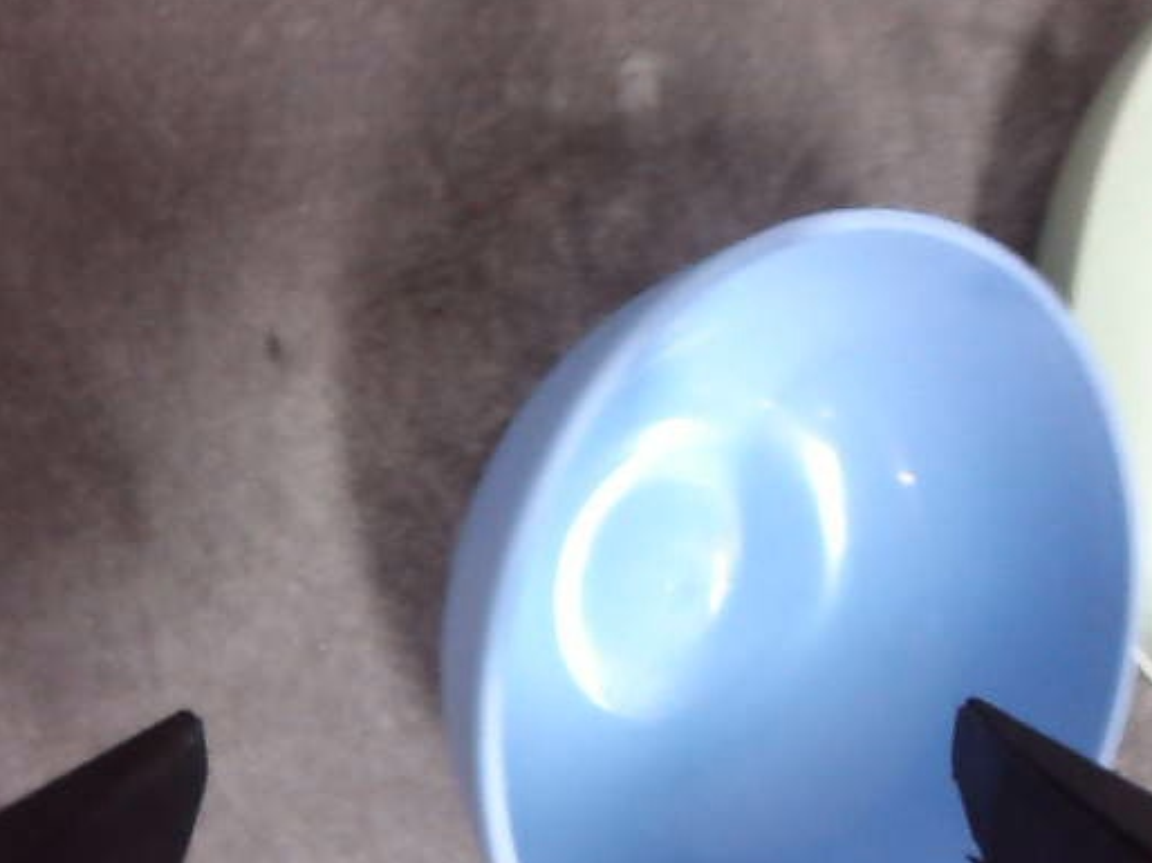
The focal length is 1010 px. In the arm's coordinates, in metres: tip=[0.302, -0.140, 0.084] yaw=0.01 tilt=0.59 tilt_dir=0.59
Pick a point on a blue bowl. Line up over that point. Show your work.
Blue bowl: pixel (807, 505)
Going straight down, the gripper lands at: (411, 644)
Error right in the image ≈ 0.083 m
Error up in the image ≈ 0.021 m
Image right, in the arm's axes = (cos(yaw), sin(yaw)) = (cos(0.01), sin(0.01)) = (1.000, 0.010)
Image up, in the arm's axes = (-sin(yaw), cos(yaw)) = (-0.010, 1.000)
Move = error right × image right + error up × image up = 0.083 × (1.000, 0.010) + 0.021 × (-0.010, 1.000) = (0.083, 0.022) m
Target = tip + move = (0.302, -0.140) + (0.083, 0.022) = (0.385, -0.118) m
Length of the move = √(0.083² + 0.022²) = 0.086 m
Lined up to begin with (within 0.02 m)? 0.086 ≥ 0.02, so no
